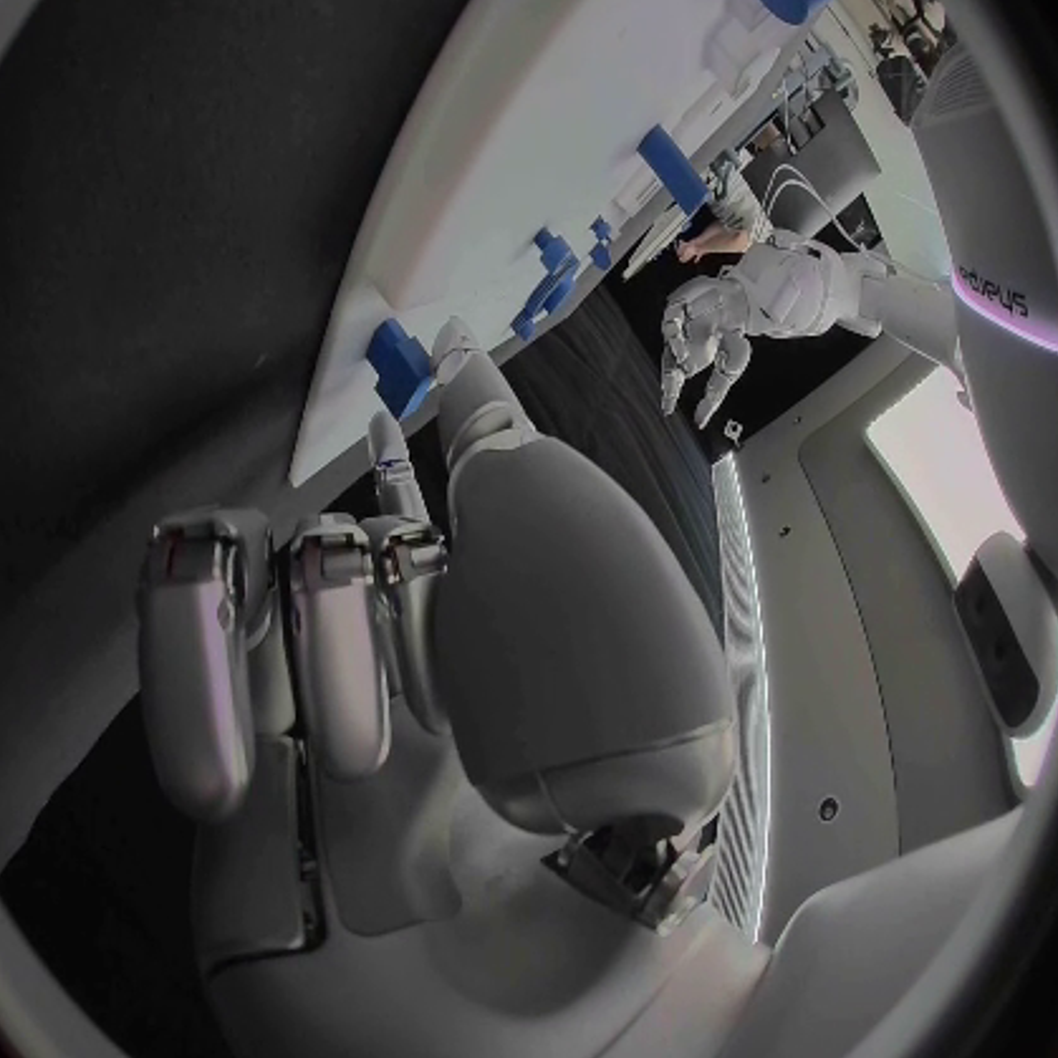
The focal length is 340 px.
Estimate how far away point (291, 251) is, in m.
0.068
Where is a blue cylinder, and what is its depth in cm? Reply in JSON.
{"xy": [660, 152], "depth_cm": 11.5}
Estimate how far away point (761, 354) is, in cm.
219.5
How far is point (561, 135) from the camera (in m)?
0.075
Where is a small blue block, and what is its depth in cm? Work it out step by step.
Pixel: (402, 367)
Endpoints: (377, 389), (420, 346)
Span in the image = √((420 − 377)² + (389 − 346)²) = 61 px
Actual span ≈ 2.1 cm
Depth = focal length × actual span ÷ span in the image = 340 × 2.1 ÷ 61 = 11.7 cm
